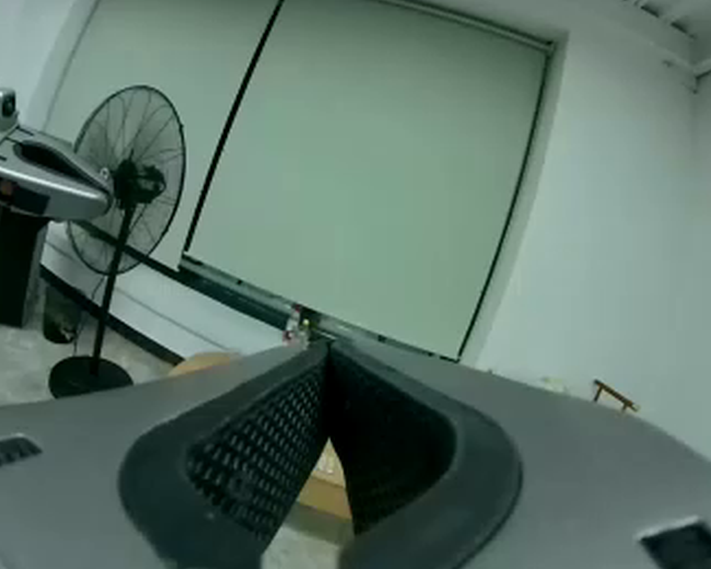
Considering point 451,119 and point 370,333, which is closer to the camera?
point 451,119

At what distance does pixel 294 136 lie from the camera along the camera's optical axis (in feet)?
5.75

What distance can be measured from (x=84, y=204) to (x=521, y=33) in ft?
7.43

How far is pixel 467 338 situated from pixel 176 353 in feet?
5.50

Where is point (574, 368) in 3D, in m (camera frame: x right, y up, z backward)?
(1.172, -0.509, -1.702)

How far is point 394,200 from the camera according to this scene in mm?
1791

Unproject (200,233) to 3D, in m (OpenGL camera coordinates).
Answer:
(-0.954, 0.282, -1.909)

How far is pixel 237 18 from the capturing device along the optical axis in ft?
5.28

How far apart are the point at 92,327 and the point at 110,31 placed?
221.4 centimetres

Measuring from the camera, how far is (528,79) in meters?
1.59

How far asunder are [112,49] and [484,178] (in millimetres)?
2812

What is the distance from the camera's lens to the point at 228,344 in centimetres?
181.8

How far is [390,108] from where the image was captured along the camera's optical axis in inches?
66.25

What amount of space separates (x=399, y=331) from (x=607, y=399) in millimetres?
1208

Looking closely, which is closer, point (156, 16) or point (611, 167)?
point (611, 167)

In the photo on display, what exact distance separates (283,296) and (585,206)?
172.6cm

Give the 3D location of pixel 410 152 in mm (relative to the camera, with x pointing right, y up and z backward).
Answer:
(314, 720, -1729)

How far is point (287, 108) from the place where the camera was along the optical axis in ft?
5.64

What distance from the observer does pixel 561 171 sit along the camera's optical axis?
150.4 cm

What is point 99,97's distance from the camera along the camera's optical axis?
69.97 inches

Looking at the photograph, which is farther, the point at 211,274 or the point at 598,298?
the point at 211,274
